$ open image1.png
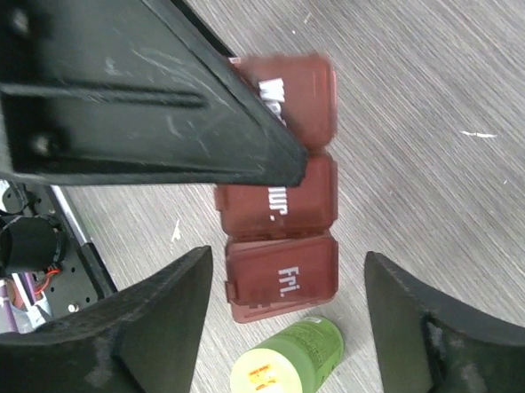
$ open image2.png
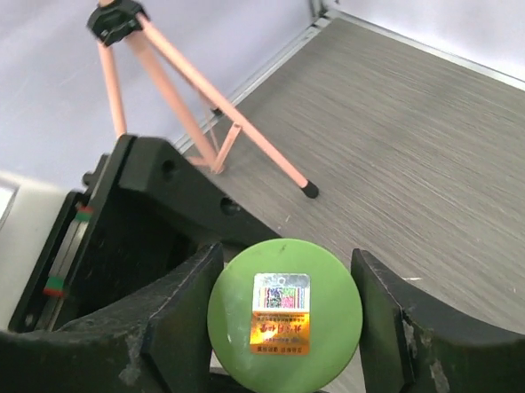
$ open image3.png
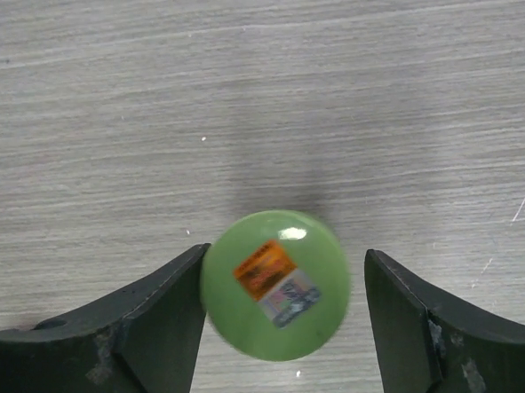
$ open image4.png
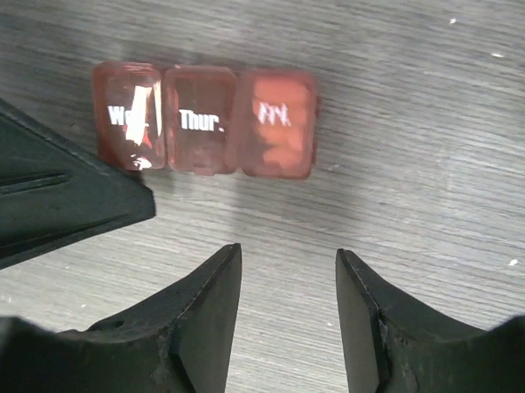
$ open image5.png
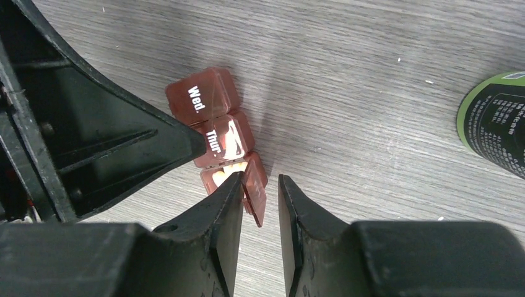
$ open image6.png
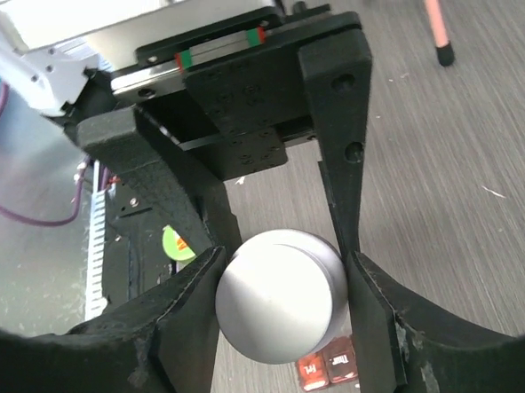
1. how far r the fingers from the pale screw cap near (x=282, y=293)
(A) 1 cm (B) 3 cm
(B) 3 cm
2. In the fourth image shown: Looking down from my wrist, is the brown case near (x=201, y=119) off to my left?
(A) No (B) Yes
(B) Yes
